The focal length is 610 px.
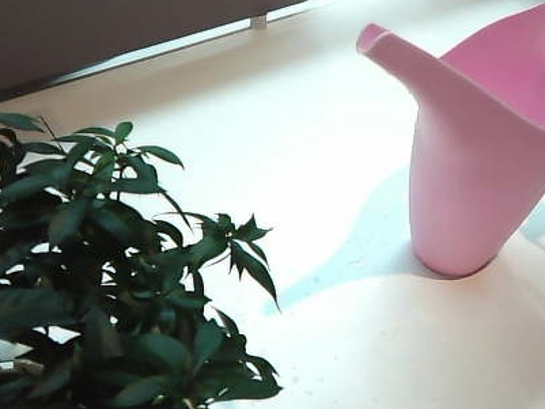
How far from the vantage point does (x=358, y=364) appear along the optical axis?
0.500 meters

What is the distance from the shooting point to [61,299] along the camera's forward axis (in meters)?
0.188

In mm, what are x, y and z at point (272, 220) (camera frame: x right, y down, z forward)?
(0, 16, 609)

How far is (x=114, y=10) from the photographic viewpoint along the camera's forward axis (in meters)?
0.719

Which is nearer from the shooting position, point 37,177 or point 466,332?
point 37,177

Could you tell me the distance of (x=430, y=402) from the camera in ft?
1.567

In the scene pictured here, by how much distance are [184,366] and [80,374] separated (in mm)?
34

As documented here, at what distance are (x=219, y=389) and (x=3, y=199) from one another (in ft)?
0.315

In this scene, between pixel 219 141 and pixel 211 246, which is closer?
pixel 211 246

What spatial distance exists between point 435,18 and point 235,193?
454mm

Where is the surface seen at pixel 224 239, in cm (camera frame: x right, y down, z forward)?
(-2.5, 1.9, 32.3)

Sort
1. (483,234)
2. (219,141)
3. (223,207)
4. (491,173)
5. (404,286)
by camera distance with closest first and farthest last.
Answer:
(491,173) → (483,234) → (404,286) → (223,207) → (219,141)

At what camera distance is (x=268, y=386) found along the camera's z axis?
197 millimetres

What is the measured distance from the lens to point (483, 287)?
558mm

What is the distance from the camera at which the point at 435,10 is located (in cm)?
90.7

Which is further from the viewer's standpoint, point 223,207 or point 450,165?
point 223,207

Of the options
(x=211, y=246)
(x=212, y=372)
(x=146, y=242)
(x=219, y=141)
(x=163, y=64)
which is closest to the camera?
(x=212, y=372)

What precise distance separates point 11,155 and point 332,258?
37.9 cm

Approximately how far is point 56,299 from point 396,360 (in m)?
0.372

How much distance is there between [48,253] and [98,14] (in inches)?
22.16

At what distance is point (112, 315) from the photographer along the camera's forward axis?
0.207 metres

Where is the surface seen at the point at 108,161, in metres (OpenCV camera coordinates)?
(-0.067, -0.018, 0.256)

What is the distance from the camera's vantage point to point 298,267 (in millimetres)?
570
